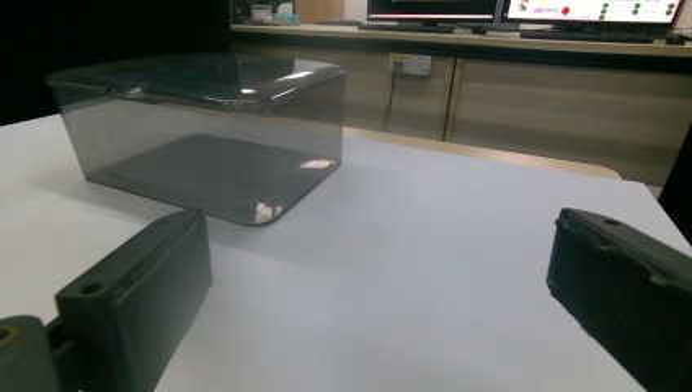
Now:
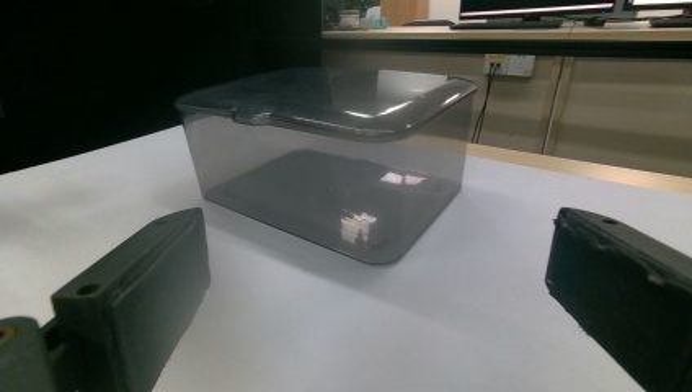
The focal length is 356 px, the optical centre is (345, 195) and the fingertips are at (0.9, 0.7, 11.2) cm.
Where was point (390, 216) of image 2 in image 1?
[267, 184]
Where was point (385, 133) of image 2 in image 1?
[251, 103]
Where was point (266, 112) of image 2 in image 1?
[140, 88]
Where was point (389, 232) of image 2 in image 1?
[264, 197]
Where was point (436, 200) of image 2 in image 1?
[314, 172]
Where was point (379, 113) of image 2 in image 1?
[248, 87]
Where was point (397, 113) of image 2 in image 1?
[265, 87]
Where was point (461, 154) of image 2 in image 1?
[338, 133]
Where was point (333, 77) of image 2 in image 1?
[216, 60]
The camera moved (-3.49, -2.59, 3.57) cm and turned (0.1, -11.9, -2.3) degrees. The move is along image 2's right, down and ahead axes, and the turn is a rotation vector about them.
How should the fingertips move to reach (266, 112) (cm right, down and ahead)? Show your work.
Same point in image 1: (140, 88)
Lens distortion: small
Corrected for the turn = (140, 88) rotated by (-0.1, 11.9, 2.3) degrees = (233, 92)
Parallax in x = 233 − 266 = -33 px
Pixels from centre = 233 − 345 = -112 px
Depth = (focal length × move right − pixels from centre × move ahead) ÷ parallax = (356 × (-3.49) − (-112) × 3.57) ÷ (-33) = (-1242.44 − (-399.84)) ÷ (-33) = -842.6 ÷ (-33) = 25.5 cm
Right of the camera = (x − centre x) × depth ÷ focal length = (266 − 345) × 25.5 ÷ 356 = -5.7 cm
Down from the camera = (y − centre y) × depth ÷ focal length = (112 − 195) × 25.5 ÷ 356 = -5.9 cm
From the fingertips = (right, down, depth) − fingertips = (-5.7, -5.9, 25.5) − (0.9, 0.7, 11.2) = (-6.6, -6.6, 14.3) cm
Between the fingers? no
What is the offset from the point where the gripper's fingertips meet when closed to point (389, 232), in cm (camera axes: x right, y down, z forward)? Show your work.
Same point in image 1: (264, 197)
Lens distortion: small
Corrected for the turn = (264, 197) rotated by (-0.1, 11.9, 2.3) degrees = (339, 196)
Parallax in x = 339 − 389 = -50 px
Pixels from centre = 339 − 345 = -6 px
Depth = (focal length × move right − pixels from centre × move ahead) ÷ parallax = (356 × (-3.49) − (-6) × 3.57) ÷ (-50) = (-1242.44 − (-21.42)) ÷ (-50) = -1221.02 ÷ (-50) = 24.4 cm
Right of the camera = (x − centre x) × depth ÷ focal length = (389 − 345) × 24.4 ÷ 356 = 3.0 cm
Down from the camera = (y − centre y) × depth ÷ focal length = (232 − 195) × 24.4 ÷ 356 = 2.5 cm
From the fingertips = (right, down, depth) − fingertips = (3.0, 2.5, 24.4) − (0.9, 0.7, 11.2) = (2.1, 1.8, 13.2) cm
Between the fingers? no
